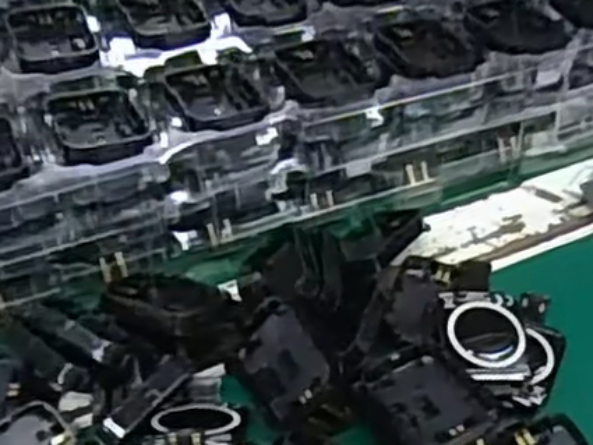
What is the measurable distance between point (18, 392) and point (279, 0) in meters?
0.212

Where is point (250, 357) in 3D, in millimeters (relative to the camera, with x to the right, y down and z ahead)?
(-16, 49, 336)

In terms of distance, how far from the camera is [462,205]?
412 mm

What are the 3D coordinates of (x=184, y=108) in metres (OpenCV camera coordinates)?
(-0.043, -0.043, 0.376)

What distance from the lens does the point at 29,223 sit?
1.133ft

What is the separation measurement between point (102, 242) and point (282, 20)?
0.130 metres

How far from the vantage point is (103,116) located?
0.372 metres

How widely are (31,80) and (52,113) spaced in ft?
0.081

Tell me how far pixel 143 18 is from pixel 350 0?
9.2cm

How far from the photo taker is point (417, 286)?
36.1cm

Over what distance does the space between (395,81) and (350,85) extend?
19 millimetres

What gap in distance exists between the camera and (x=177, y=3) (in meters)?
0.432

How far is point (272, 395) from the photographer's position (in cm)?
32.9

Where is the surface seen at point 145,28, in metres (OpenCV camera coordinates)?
(-0.063, -0.081, 0.417)

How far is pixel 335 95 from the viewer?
1.247ft

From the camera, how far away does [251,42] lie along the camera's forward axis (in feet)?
1.343

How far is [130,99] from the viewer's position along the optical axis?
380 millimetres
